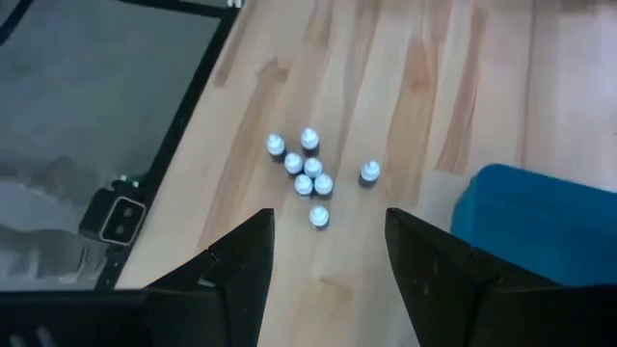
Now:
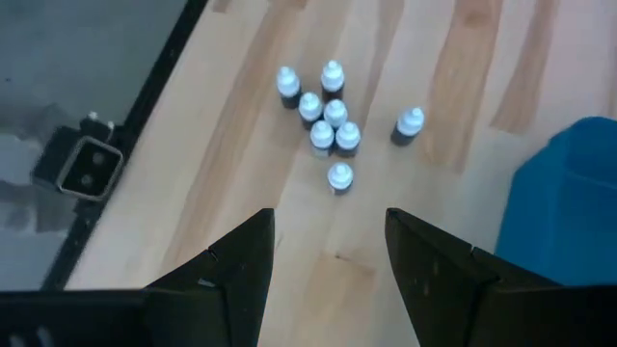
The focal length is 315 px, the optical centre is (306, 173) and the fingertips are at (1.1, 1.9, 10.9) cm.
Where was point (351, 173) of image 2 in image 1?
[327, 213]
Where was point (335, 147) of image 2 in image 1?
[314, 193]
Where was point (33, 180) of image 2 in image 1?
[79, 231]
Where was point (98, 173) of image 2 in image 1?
[128, 223]
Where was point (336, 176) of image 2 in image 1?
[315, 216]
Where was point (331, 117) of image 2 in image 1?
[309, 171]
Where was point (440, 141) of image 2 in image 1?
[396, 183]
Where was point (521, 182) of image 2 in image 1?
[458, 213]
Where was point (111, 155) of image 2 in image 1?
[137, 209]
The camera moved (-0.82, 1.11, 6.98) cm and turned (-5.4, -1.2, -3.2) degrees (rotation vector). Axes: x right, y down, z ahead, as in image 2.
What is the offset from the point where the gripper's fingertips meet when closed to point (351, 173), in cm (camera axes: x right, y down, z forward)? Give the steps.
Match in image 1: (327, 213)
Lens distortion: small
With the camera's turn undone = (327, 213) rotated by (5.4, 1.2, 3.2) degrees = (332, 184)
Disparity in x = 332 − 351 = -19 px
Pixels from centre = 332 − 306 = 26 px
Depth = (focal length × move right − pixels from centre × move ahead) ÷ disparity = (315 × (-0.82) − 26 × 6.98) ÷ (-19) = (-258.3 − 181.48) ÷ (-19) = -439.78 ÷ (-19) = 23.1 cm
Right of the camera = (x − centre x) × depth ÷ focal length = (351 − 306) × 23.1 ÷ 315 = 3.3 cm
Down from the camera = (y − centre y) × depth ÷ focal length = (173 − 173) × 23.1 ÷ 315 = 0.0 cm
Offset = (right, down, depth) − fingertips = (3.3, 0.0, 23.1) − (1.1, 1.9, 10.9) = (2.2, -1.9, 12.2) cm
If I closed now, would that point be between the fingertips? no
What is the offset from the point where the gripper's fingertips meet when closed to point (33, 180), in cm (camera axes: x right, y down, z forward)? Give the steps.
Match in image 1: (79, 231)
Lens distortion: small
With the camera's turn undone = (79, 231) rotated by (5.4, 1.2, 3.2) degrees = (89, 188)
Disparity in x = 89 − 33 = 56 px
Pixels from centre = 89 − 306 = -217 px
Depth = (focal length × move right − pixels from centre × move ahead) ÷ disparity = (315 × (-0.82) − (-217) × 6.98) ÷ 56 = (-258.3 − (-1514.66)) ÷ 56 = 1256.36 ÷ 56 = 22.4 cm
Right of the camera ≈ -19.7 cm
Down from the camera ≈ 0.6 cm
Offset = (right, down, depth) − fingertips = (-19.7, 0.6, 22.4) − (1.1, 1.9, 10.9) = (-20.8, -1.3, 11.5) cm
If I closed now, would that point be between the fingertips? no
